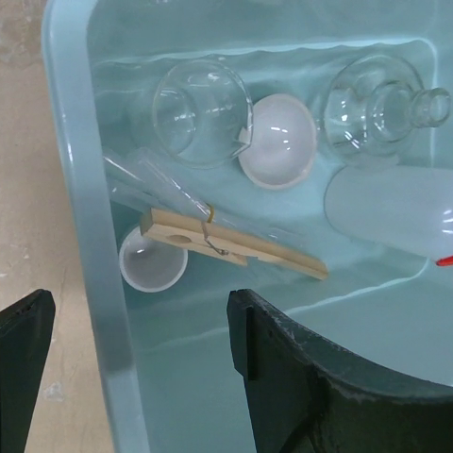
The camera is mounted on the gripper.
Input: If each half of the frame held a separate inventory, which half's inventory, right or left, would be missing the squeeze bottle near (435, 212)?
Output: left
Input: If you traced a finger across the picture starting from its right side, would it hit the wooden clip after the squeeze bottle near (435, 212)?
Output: yes
